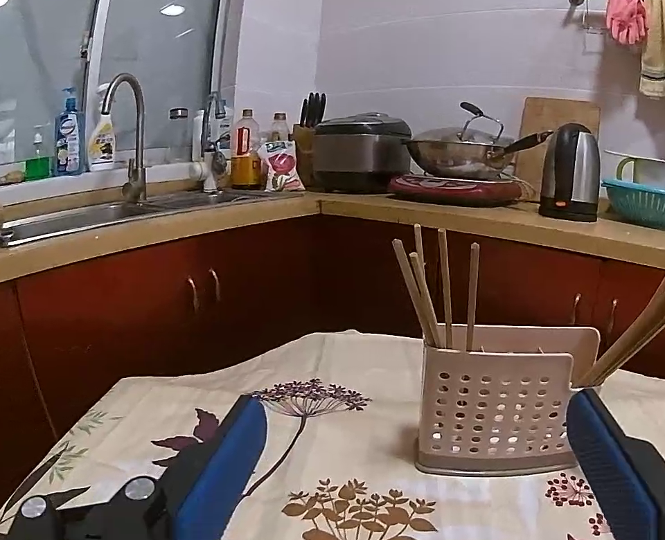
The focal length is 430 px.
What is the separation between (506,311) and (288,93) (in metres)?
1.309

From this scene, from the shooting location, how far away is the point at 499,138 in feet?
3.289

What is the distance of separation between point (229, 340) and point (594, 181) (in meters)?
0.929

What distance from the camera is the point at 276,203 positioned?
1013 mm

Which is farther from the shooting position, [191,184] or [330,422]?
[191,184]

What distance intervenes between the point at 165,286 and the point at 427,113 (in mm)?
1122

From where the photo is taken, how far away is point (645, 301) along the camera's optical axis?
25.36 inches

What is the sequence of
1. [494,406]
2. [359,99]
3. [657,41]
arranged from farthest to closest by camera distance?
[359,99] > [657,41] > [494,406]

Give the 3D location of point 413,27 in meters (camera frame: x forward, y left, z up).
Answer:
(1.434, -0.270, 0.944)

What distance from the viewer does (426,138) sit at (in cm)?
108.8

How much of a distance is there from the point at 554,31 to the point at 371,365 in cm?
122.4

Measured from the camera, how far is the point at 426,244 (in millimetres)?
942

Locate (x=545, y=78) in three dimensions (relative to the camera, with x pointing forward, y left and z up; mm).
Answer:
(1159, -665, 641)

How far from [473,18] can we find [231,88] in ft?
3.056

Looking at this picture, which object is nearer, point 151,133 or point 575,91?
point 575,91

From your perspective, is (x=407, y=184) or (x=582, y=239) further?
(x=407, y=184)

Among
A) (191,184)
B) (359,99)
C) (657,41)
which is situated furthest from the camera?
(359,99)

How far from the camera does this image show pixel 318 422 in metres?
0.488

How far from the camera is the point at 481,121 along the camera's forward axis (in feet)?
3.226

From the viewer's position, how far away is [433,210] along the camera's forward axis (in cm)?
93.5

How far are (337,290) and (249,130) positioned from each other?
631 mm

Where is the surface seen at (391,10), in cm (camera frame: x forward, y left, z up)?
(147.9, -18.8, 105.4)

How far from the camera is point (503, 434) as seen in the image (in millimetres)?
365
